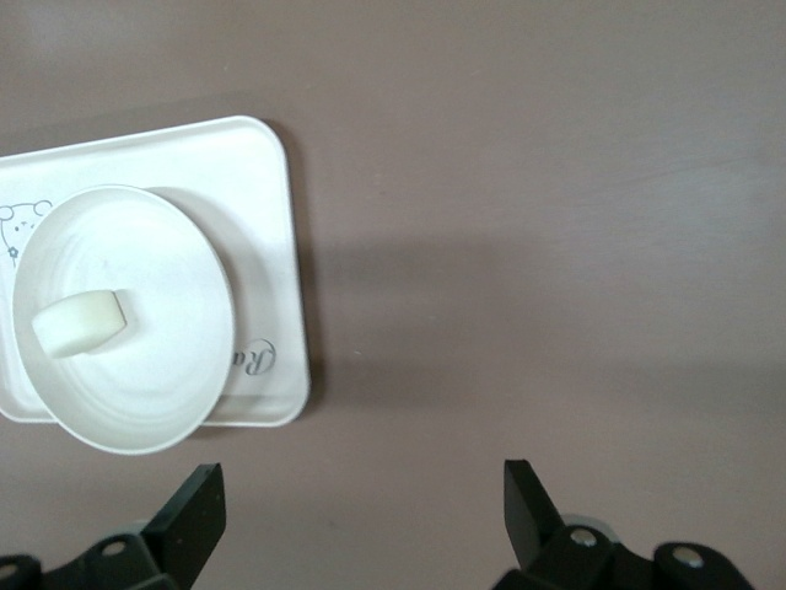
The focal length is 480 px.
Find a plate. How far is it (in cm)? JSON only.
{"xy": [160, 370], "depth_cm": 37.5}
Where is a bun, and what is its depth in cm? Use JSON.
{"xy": [79, 321], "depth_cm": 34.8}
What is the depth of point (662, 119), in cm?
27.2
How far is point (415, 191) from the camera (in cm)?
31.2
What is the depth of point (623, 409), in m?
0.30
